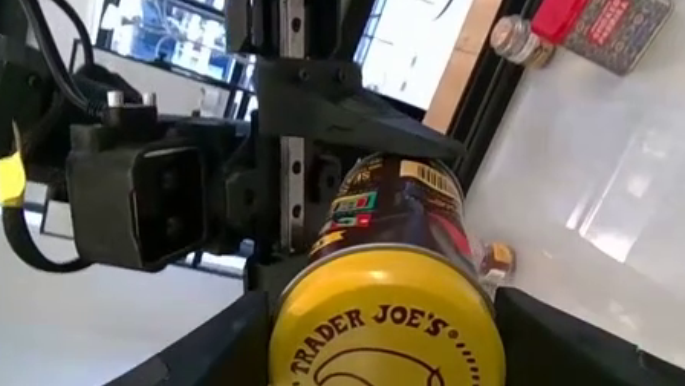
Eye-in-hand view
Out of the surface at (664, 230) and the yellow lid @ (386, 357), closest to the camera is the yellow lid @ (386, 357).
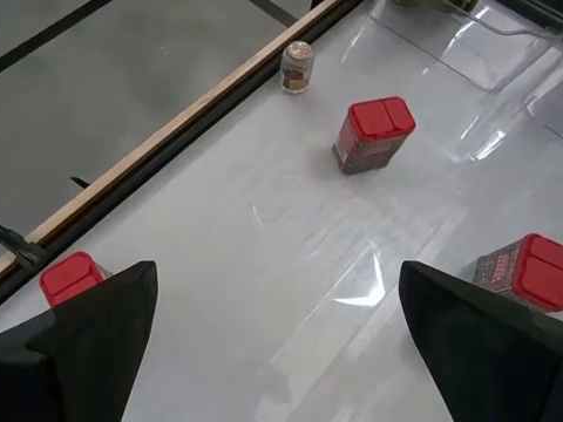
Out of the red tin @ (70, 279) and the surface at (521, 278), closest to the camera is the red tin @ (70, 279).
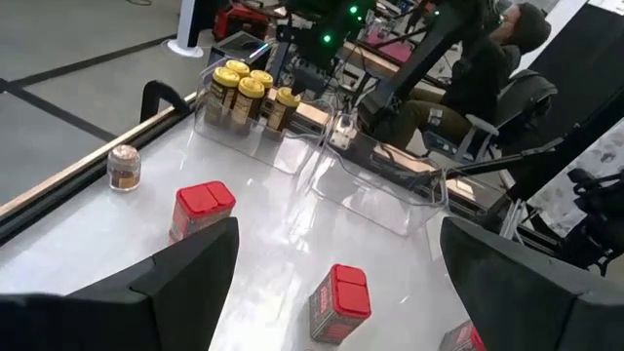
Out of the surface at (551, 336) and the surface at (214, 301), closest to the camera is the surface at (551, 336).
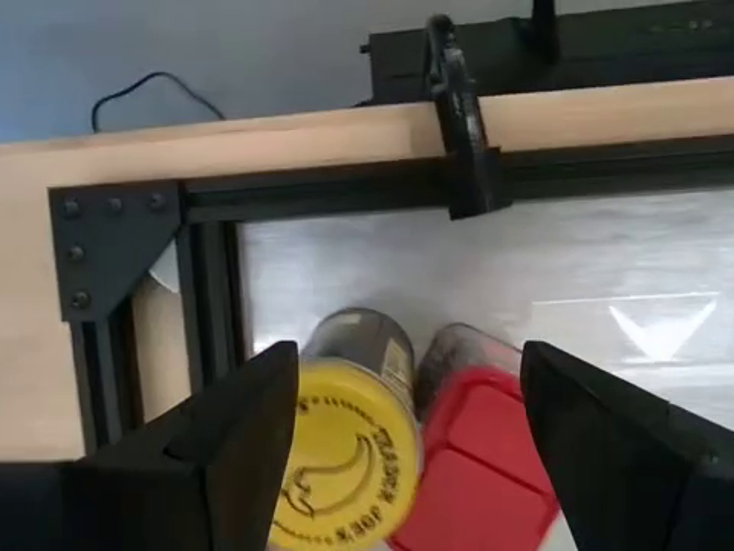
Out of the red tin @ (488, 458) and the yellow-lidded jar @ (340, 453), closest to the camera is the yellow-lidded jar.
